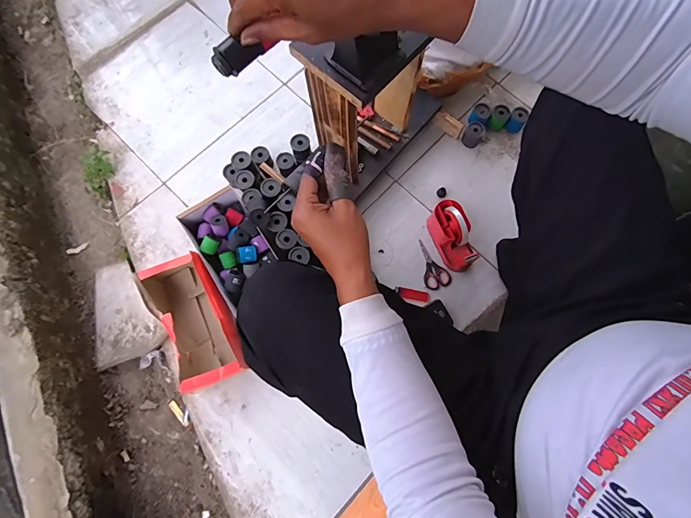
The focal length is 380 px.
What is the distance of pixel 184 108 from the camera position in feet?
3.253

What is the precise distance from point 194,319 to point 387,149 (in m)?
0.577

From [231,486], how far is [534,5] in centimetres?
90.0

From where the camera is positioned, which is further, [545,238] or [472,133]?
[472,133]

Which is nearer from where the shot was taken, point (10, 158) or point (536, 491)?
point (536, 491)

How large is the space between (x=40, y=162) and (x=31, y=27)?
451 mm

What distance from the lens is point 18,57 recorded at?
1.090 m

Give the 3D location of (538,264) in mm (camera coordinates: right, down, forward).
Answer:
(313, 7, 602)

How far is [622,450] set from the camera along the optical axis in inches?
11.94

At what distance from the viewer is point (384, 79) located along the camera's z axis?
0.552 metres

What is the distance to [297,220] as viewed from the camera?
0.439 metres

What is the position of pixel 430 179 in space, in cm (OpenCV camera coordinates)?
(21.5, -20.1, 93.6)

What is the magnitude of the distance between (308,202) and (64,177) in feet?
2.923

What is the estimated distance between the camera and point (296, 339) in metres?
0.491

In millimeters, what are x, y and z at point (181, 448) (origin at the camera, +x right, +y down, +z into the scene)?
(-344, 400, 836)

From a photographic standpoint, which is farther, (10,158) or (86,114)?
(86,114)

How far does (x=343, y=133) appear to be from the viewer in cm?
67.7

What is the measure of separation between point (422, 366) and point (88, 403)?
73.8 centimetres

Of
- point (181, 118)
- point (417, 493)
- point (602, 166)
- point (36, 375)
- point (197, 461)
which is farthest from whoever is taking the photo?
point (181, 118)

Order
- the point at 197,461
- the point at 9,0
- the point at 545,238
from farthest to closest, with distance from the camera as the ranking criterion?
the point at 9,0
the point at 197,461
the point at 545,238

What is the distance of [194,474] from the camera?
82.5cm

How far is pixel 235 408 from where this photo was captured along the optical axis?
0.813m

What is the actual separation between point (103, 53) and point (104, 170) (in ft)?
1.179
